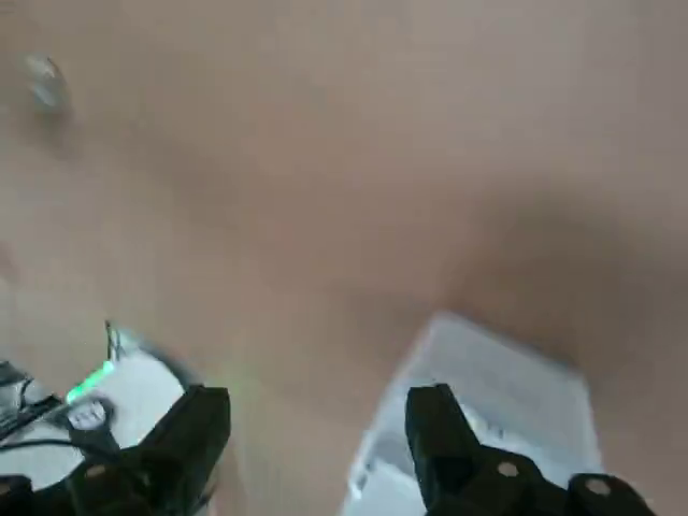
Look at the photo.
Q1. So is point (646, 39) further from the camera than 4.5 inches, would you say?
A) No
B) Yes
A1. B)

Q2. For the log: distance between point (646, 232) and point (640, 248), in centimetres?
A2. 1.3 centimetres

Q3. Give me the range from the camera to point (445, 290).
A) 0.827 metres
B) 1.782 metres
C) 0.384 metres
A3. C)

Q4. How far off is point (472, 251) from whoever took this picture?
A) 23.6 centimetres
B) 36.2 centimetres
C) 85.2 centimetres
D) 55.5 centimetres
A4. B)

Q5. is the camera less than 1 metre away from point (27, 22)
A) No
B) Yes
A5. B)

